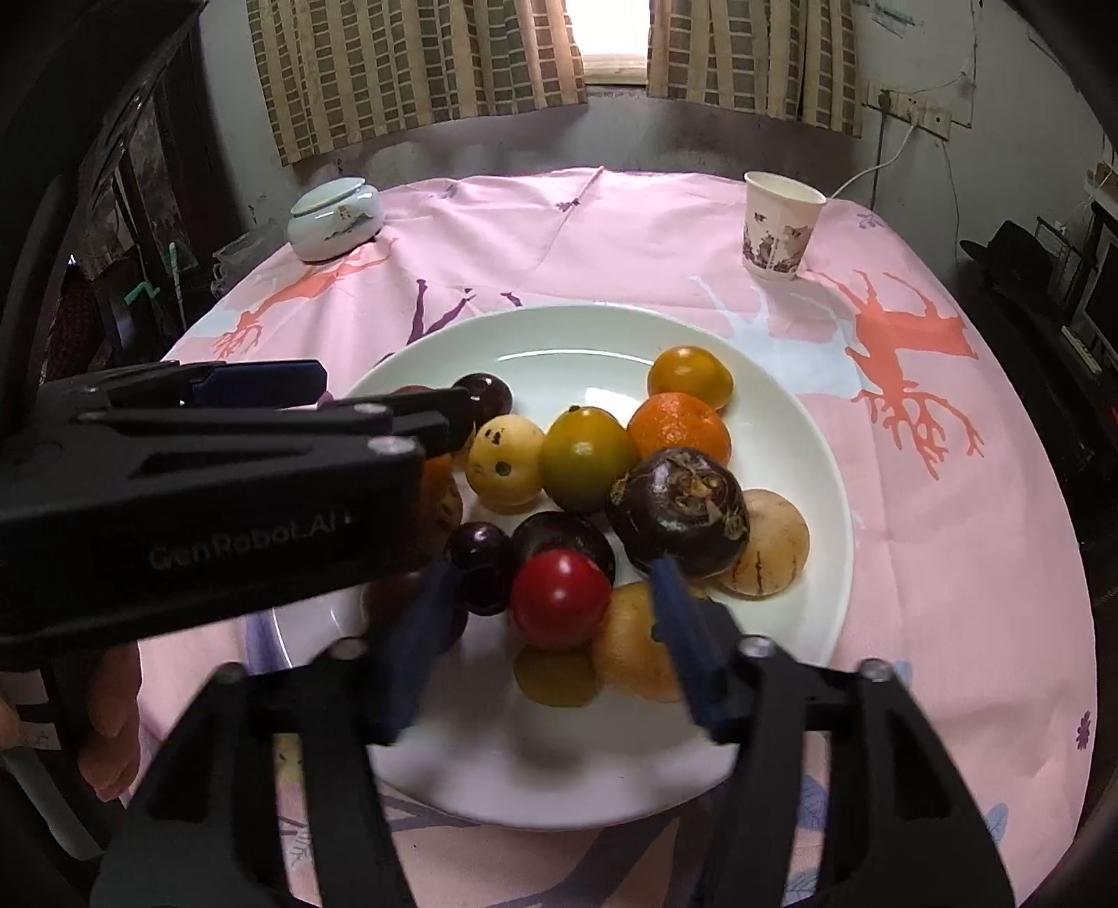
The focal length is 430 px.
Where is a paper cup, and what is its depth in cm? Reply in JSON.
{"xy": [782, 209], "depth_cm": 25.8}
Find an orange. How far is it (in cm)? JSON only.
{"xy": [669, 420], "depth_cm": 16.8}
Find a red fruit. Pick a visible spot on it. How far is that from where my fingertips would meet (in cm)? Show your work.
Where the fingertips would meet: at (557, 575), depth ~ 12.9 cm
Red fruit: at (560, 594), depth ~ 11.9 cm
Ahead = object depth - fingertip depth = 11.9 - 12.9 = -1.0 cm
Right of the fingertips ~ 0.1 cm
Down from the fingertips ~ 0.3 cm
Total distance = sqrt(ahead**2 + right**2 + down**2) = sqrt((-1.0)**2 + 0.1**2 + 0.3**2) = 1.0 cm
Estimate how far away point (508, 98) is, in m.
0.71
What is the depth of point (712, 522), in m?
0.13
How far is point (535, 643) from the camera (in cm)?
12.5
